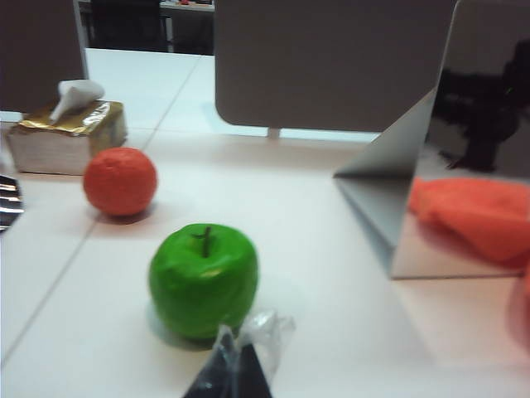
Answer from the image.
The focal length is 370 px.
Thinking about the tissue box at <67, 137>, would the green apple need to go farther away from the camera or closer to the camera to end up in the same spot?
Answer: farther
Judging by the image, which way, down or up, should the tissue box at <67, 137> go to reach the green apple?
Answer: down
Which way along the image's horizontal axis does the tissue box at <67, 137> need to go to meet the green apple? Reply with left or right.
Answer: right
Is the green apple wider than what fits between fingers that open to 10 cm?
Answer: no
